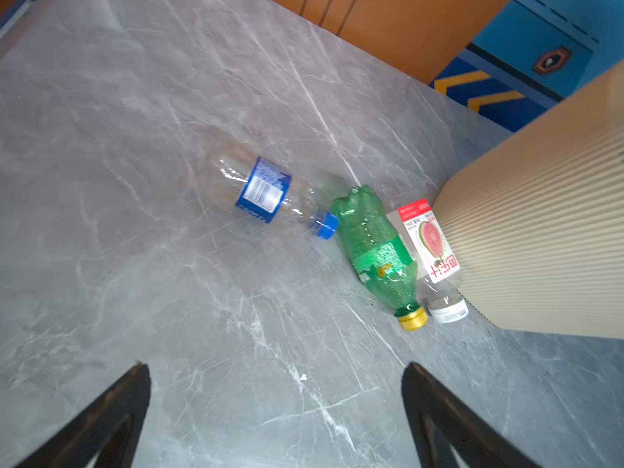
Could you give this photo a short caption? Plastic bottles lying on a marbled grey surface, seen from above between a gripper's fingers.
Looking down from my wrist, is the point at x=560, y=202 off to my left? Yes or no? no
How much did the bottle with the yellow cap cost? I can't tell what it cost from the photo.
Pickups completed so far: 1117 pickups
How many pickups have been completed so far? So far, 1117 pickups have been completed.
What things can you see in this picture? There are three plastic bottles on a grey marbled surface, a beige ridged object, some orange and blue panels at the top, and two dark gripper fingers.
